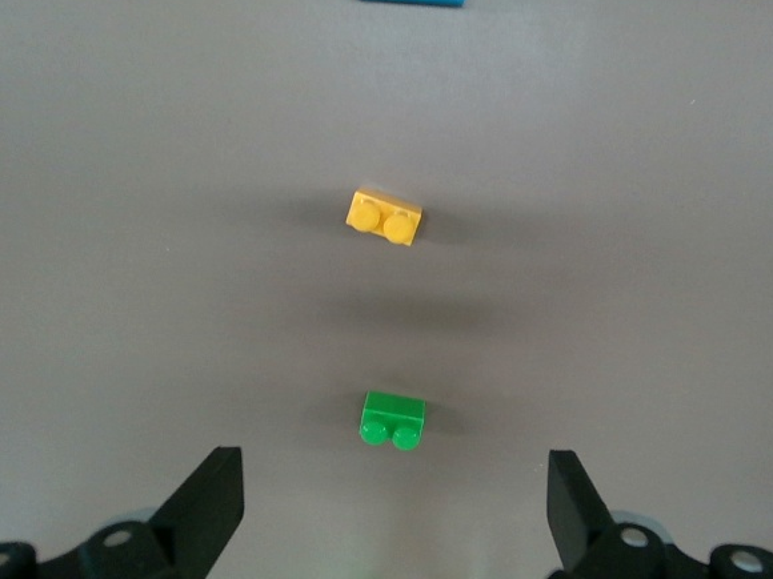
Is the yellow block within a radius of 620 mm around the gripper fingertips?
Yes.

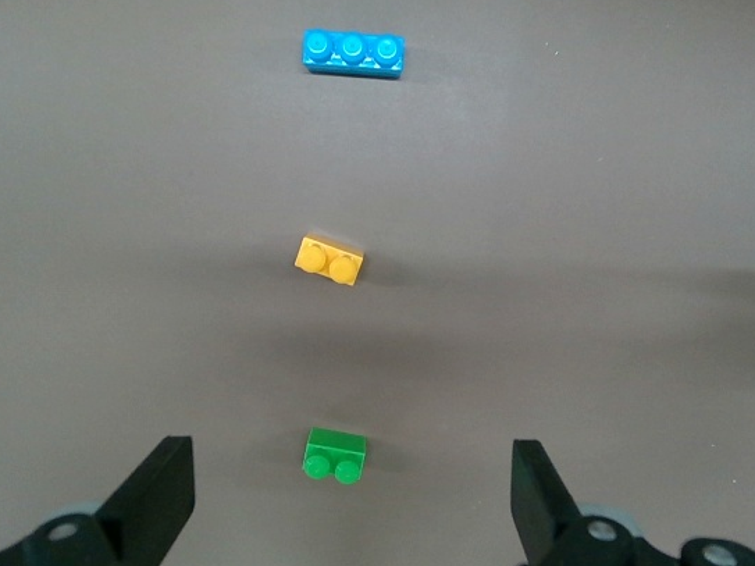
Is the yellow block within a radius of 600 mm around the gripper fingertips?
Yes.

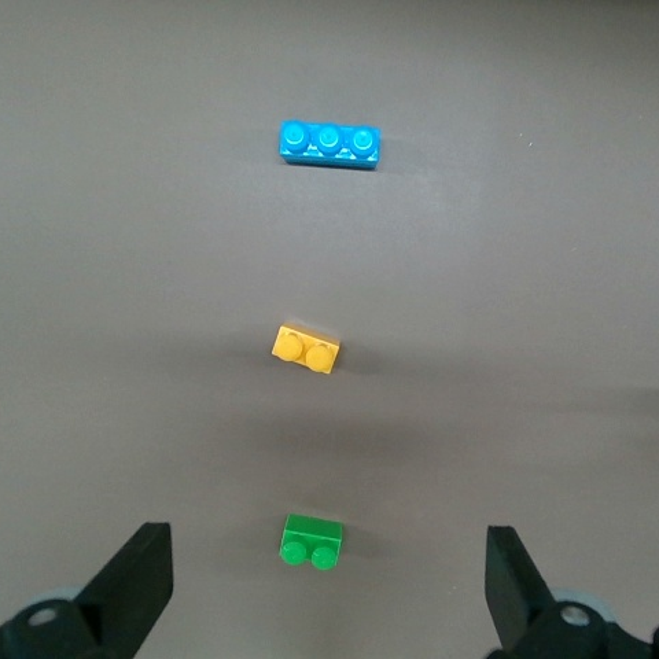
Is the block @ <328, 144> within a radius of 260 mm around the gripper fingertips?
No.

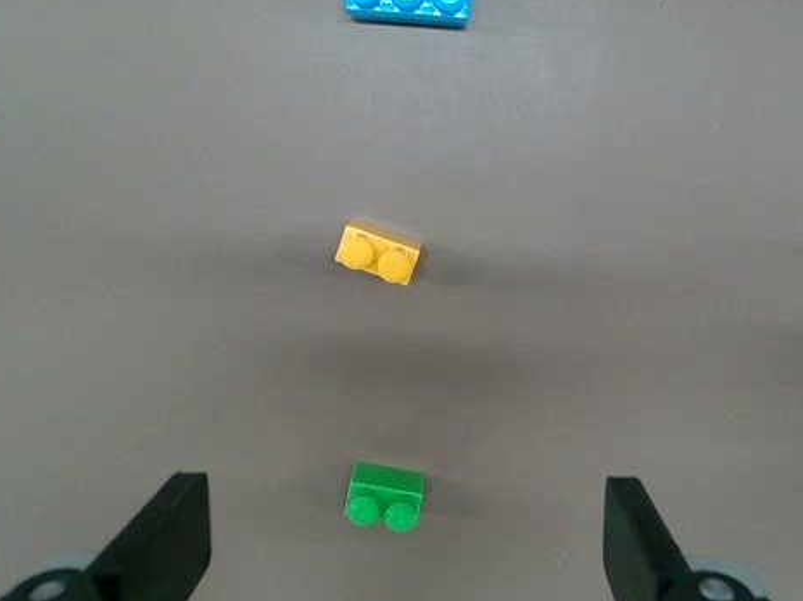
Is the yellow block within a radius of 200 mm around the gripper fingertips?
No.

